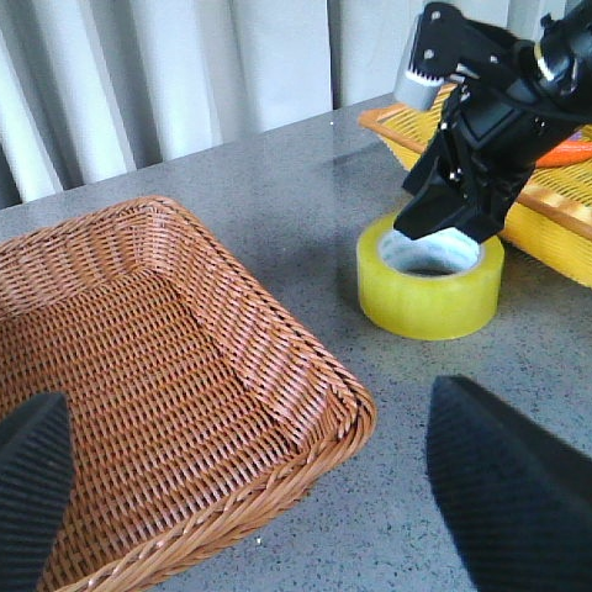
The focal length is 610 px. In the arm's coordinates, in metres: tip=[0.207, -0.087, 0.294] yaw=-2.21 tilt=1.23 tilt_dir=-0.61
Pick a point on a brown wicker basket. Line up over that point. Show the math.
Brown wicker basket: pixel (210, 407)
Going straight down, the gripper lands: below the picture
Error right in the picture ≈ -0.042 m
Error up in the picture ≈ 0.187 m
Picture right, in the arm's axes = (cos(yaw), sin(yaw)) = (cos(-2.21), sin(-2.21)) = (-0.597, -0.803)
Picture up, in the arm's axes = (-sin(yaw), cos(yaw)) = (0.803, -0.597)
Move = error right · picture right + error up · picture up = -0.042 · (-0.597, -0.803) + 0.187 · (0.803, -0.597) = (0.175, -0.078) m
Target = tip + move = (0.207, -0.087) + (0.175, -0.078) = (0.382, -0.165) m
Distance to move = √(0.175² + (-0.078)²) = 0.192 m
Already lined up (within 0.02 m)? 0.192 ≥ 0.02, so no
